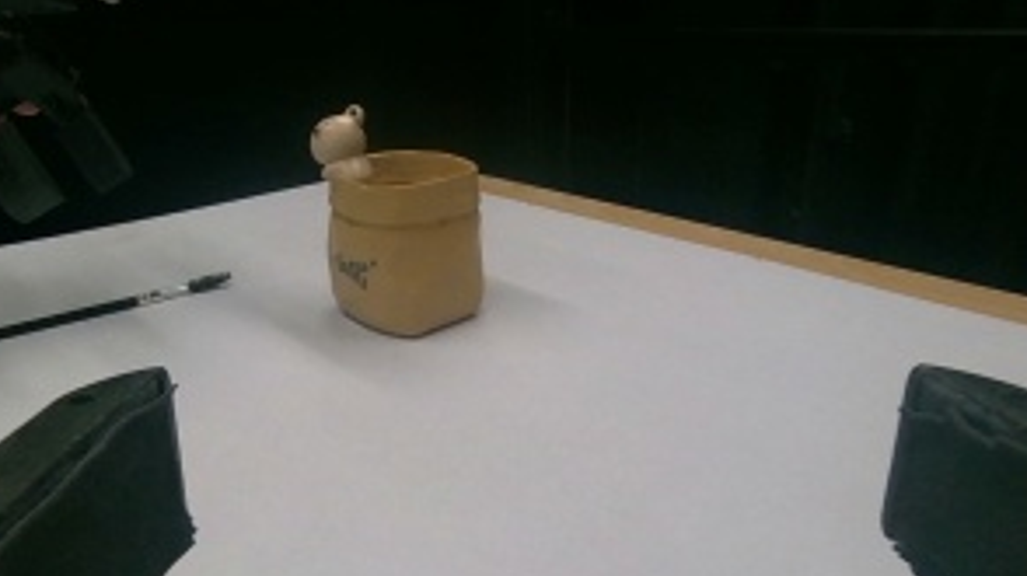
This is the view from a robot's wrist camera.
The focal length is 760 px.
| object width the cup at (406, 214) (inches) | 2.9 |
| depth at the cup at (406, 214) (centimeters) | 35.0 |
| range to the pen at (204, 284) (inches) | 18.0 |
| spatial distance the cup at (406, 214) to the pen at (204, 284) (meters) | 0.170 |
